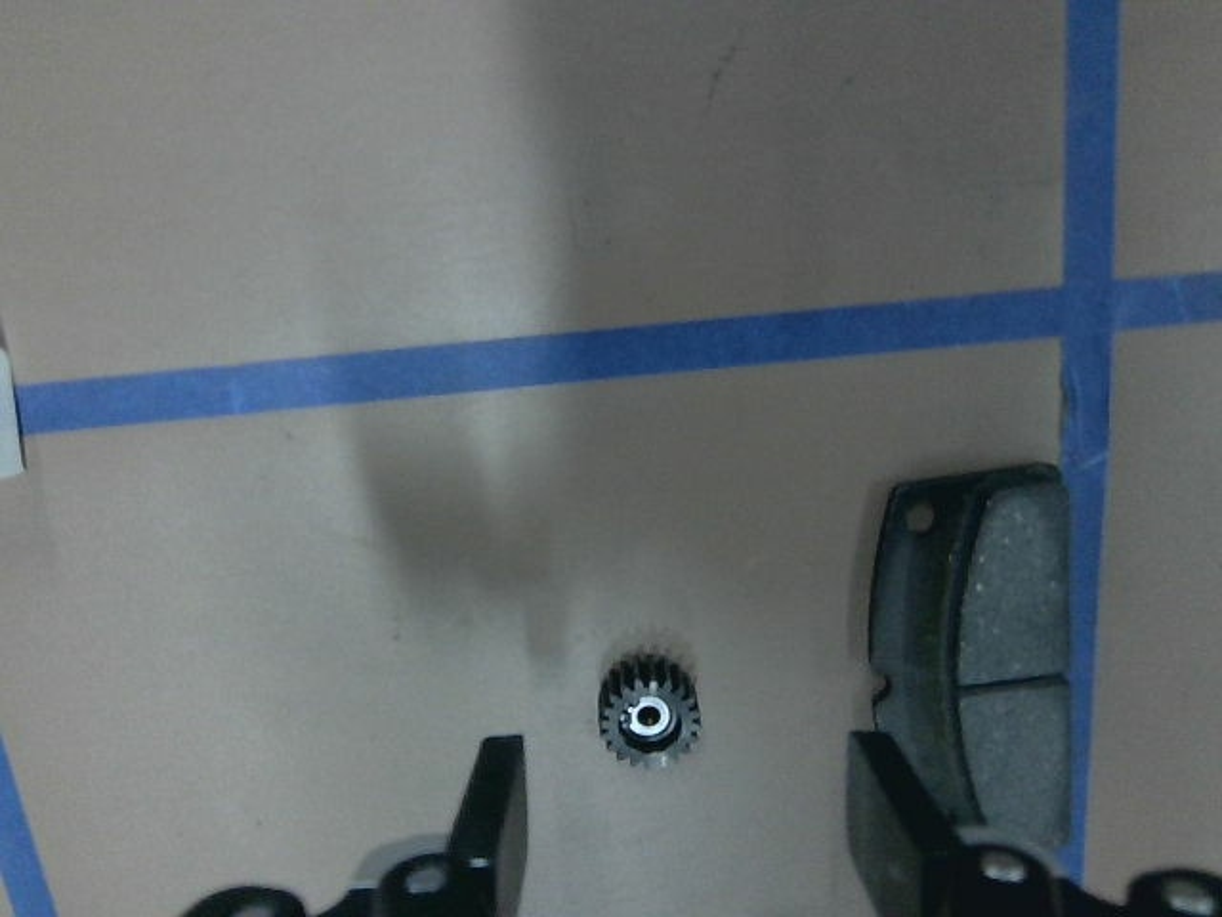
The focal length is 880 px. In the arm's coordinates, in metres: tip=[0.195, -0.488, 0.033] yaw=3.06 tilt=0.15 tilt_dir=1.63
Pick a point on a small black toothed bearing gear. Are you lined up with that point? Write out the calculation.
Small black toothed bearing gear: pixel (646, 698)
Spot straight below the gripper: (669, 684)
Gap right in the picture: about -0.006 m
Gap up in the picture: about -0.003 m
Picture right, in the arm's axes = (cos(yaw), sin(yaw)) = (cos(3.06), sin(3.06)) = (-0.997, 0.082)
Picture up, in the arm's axes = (-sin(yaw), cos(yaw)) = (-0.082, -0.997)
Move = gap right * picture right + gap up * picture up = -0.006 * (-0.997, 0.082) + (-0.003) * (-0.082, -0.997) = (0.006, 0.002) m
Target = tip + move = (0.195, -0.488) + (0.006, 0.002) = (0.201, -0.486) m
Distance to move = sqrt(0.006^2 + 0.002^2) = 0.006 m
Lined up (within 0.02 m)? 0.006 < 0.02, so yes
